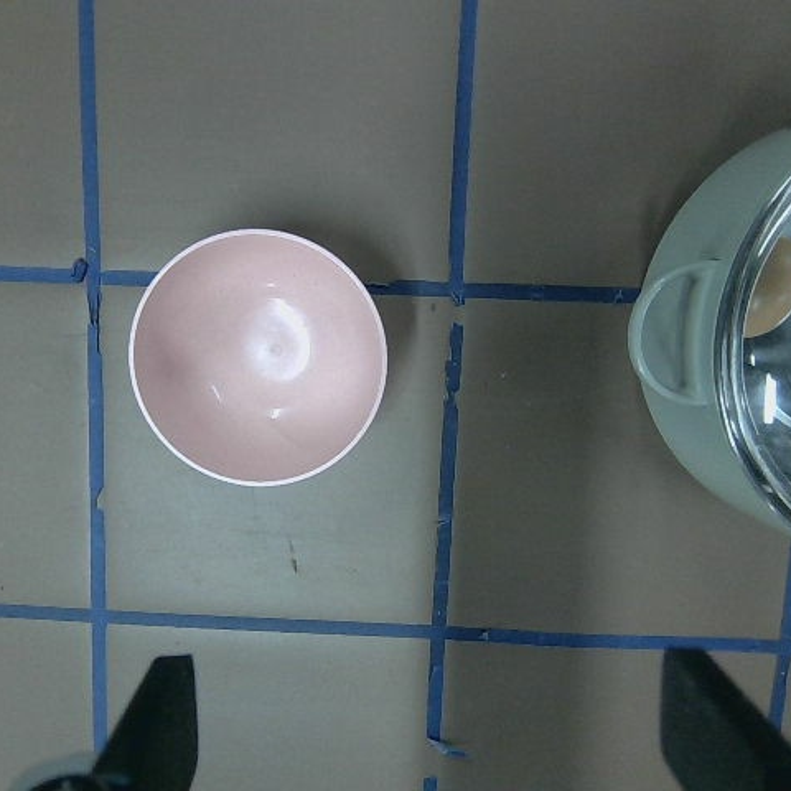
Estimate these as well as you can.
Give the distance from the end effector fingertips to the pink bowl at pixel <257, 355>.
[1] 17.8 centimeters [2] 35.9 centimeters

[2]

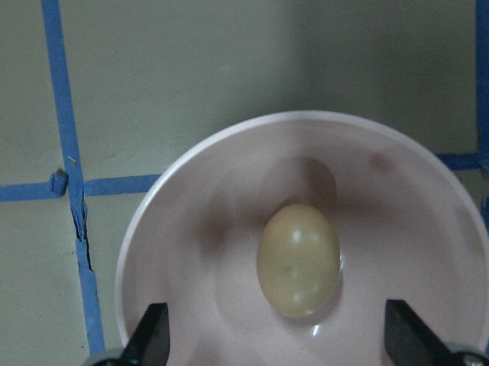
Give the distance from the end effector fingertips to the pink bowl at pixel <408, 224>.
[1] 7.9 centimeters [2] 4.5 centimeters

[1]

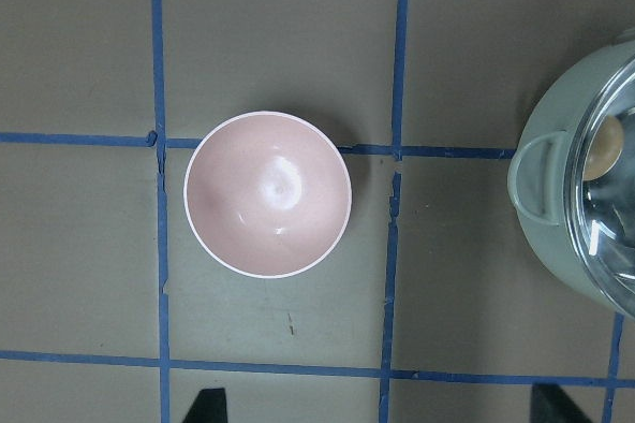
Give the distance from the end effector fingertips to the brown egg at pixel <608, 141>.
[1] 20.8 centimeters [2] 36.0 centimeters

[2]

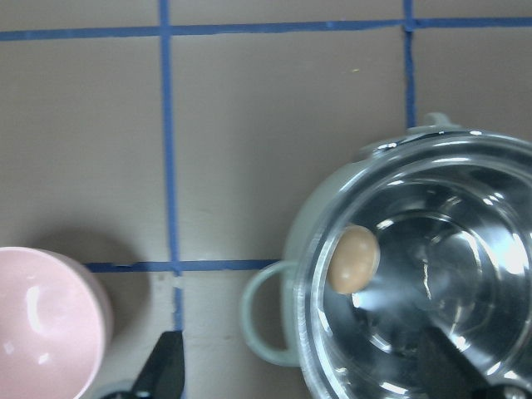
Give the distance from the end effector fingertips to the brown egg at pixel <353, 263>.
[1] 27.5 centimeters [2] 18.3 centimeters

[2]

